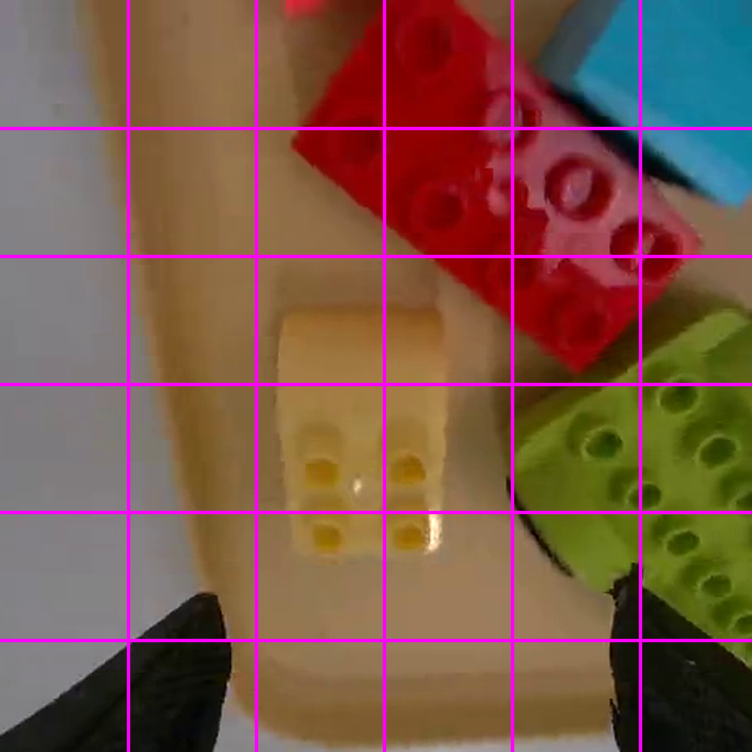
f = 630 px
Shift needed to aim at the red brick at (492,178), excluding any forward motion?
Right: 0.5 inches / up: 2.3 inches.
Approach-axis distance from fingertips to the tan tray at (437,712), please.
2.2 inches.
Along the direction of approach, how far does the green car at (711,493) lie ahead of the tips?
1.5 inches.
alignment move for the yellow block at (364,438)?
Left: 0.4 inches / up: 0.4 inches.
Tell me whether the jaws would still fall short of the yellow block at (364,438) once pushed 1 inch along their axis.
Yes.
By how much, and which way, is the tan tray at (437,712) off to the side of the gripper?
Right: 0.2 inches.
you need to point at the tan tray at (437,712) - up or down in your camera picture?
Down.
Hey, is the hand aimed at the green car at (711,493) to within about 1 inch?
No.
